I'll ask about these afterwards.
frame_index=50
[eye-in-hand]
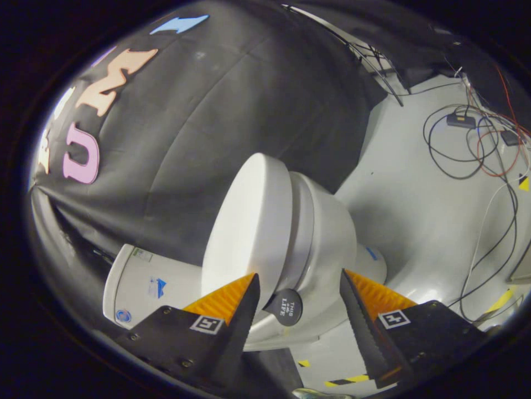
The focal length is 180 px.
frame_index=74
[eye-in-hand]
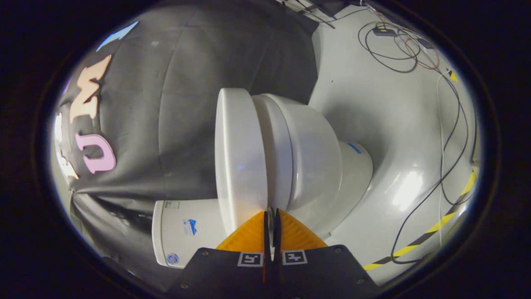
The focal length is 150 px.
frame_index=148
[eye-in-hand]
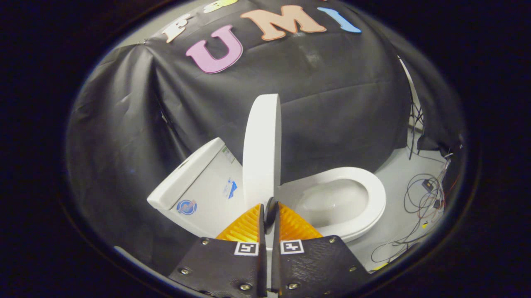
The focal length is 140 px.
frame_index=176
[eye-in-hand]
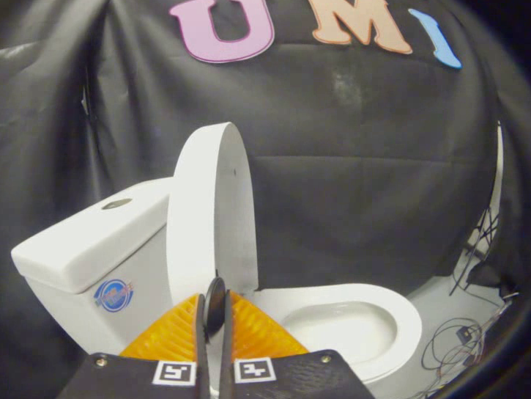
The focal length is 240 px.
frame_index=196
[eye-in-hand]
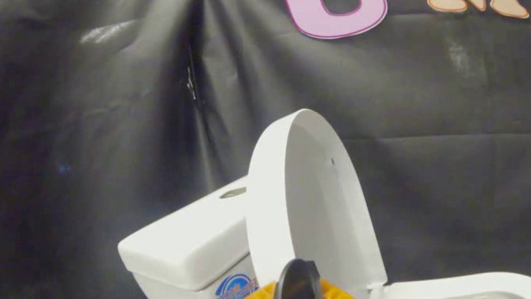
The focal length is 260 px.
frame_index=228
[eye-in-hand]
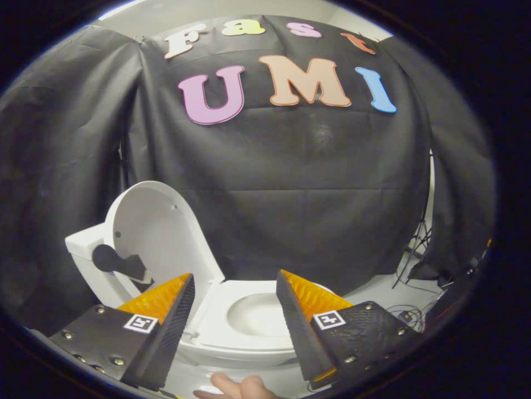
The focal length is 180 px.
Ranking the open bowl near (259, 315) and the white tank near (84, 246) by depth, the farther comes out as the open bowl.
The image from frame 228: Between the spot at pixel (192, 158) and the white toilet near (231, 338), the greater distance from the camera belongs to the spot at pixel (192, 158).
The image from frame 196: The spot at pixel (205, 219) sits 9.8 inches from the camera.
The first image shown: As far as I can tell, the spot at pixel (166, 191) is 26.4 inches from the camera.
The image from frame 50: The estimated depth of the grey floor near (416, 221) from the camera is 15.0 inches.
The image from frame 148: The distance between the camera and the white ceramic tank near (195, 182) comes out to 11.9 inches.
